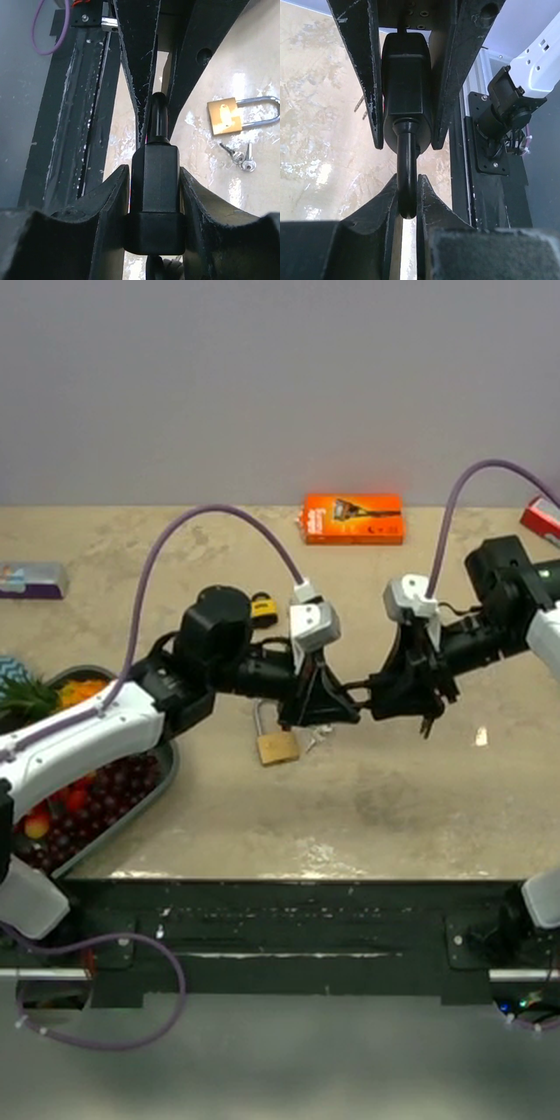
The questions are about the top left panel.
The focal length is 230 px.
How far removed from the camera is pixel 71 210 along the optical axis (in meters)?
0.081

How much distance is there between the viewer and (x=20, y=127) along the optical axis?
0.463 m

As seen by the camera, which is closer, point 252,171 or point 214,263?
point 214,263

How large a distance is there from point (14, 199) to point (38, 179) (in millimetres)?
58

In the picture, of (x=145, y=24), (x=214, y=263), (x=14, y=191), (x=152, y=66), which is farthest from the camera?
(x=14, y=191)

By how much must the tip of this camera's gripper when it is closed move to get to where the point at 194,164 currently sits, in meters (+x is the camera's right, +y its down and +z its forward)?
(0.079, 0.019, 0.215)

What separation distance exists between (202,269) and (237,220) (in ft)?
0.078

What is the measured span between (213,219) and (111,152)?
0.349 metres

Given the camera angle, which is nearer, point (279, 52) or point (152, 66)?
point (152, 66)

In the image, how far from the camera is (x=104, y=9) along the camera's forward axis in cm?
48.0

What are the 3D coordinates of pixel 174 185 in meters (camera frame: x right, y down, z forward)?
(0.015, 0.020, 0.101)

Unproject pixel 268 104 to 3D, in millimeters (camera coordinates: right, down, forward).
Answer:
(207, -57, 356)

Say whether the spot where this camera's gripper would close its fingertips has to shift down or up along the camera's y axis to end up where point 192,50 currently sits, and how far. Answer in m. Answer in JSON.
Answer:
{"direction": "up", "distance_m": 0.065}

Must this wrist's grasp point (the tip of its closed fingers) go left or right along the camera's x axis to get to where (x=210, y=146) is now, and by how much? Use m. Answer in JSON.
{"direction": "right", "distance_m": 0.105}

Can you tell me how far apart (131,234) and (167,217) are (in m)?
0.016

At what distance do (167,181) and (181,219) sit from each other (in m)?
0.017

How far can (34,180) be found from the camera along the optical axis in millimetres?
426

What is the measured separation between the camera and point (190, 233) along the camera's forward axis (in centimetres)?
9.5

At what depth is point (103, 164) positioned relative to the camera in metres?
0.408

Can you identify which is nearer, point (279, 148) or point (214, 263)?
point (214, 263)

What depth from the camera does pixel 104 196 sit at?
9.4cm

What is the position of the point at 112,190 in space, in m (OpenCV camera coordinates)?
(-0.012, 0.022, 0.100)

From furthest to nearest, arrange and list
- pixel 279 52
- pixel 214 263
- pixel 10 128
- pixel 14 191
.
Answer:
pixel 10 128
pixel 14 191
pixel 279 52
pixel 214 263

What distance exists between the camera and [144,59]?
0.121 m

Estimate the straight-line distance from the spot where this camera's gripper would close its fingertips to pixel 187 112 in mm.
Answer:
259

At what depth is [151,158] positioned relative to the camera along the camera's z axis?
10.6 centimetres

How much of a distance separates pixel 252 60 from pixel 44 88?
15.56 inches
